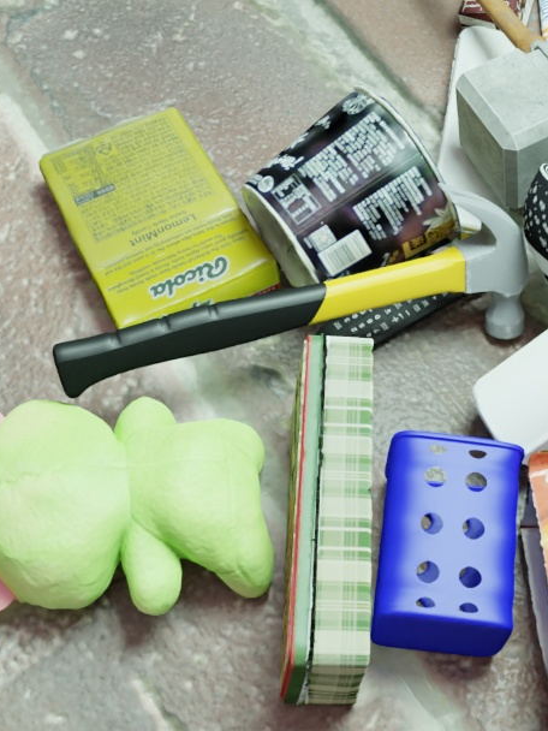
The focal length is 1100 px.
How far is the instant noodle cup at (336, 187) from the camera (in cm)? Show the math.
Endpoints: (267, 248), (426, 151)
Actual span ≈ 13.3 cm
Span in the image = √((426 − 267)² + (248 − 151)²) = 186 px
Distance = focal length × actual span ÷ span in the image = 1100 × 13.3 ÷ 186 = 78.7 cm
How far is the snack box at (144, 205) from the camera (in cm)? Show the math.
Endpoints: (115, 126), (202, 304)
Actual span ≈ 14.7 cm
Span in the image = √((202 − 115)² + (304 − 126)²) = 198 px
Distance = focal length × actual span ÷ span in the image = 1100 × 14.7 ÷ 198 = 81.7 cm
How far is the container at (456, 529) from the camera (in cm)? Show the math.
Endpoints: (459, 435), (439, 653)
Actual span ≈ 13.5 cm
Span in the image = √((459 − 439)² + (653 − 435)²) = 219 px
Distance = focal length × actual span ÷ span in the image = 1100 × 13.5 ÷ 219 = 67.8 cm
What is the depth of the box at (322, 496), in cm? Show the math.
Endpoints: (339, 337), (324, 705)
Actual span ≈ 22.4 cm
Span in the image = √((339 − 324)² + (705 − 337)²) = 368 px
Distance = focal length × actual span ÷ span in the image = 1100 × 22.4 ÷ 368 = 67.0 cm
